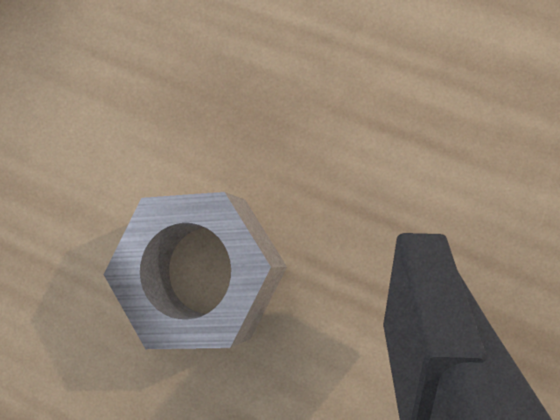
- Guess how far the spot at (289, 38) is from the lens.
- 0.127 meters.
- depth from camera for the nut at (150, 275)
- 0.120 meters.
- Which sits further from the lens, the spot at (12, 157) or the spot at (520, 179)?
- The spot at (12, 157).
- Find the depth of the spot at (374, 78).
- 0.123 meters.
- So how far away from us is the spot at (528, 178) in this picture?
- 0.116 meters.
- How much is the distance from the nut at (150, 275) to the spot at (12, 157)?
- 0.042 meters.
